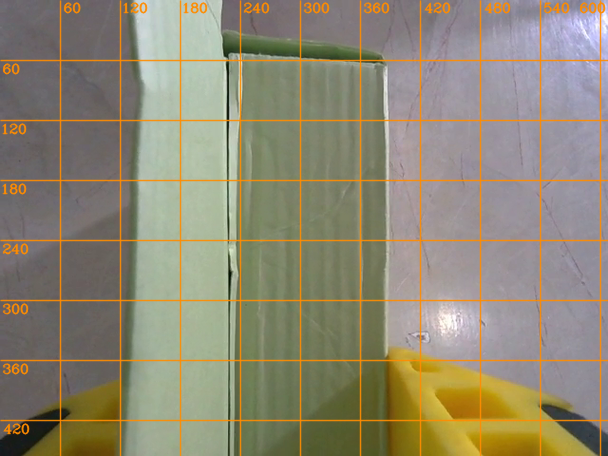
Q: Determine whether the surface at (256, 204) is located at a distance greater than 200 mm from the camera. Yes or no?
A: no
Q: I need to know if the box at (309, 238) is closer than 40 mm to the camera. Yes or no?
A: no
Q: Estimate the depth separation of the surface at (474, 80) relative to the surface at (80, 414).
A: 147 mm
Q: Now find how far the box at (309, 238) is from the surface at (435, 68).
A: 169 mm
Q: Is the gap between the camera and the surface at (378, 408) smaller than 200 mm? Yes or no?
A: yes
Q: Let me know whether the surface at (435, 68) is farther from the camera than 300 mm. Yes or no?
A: no
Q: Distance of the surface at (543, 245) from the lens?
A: 207 mm
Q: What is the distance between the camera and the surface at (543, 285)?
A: 205 mm
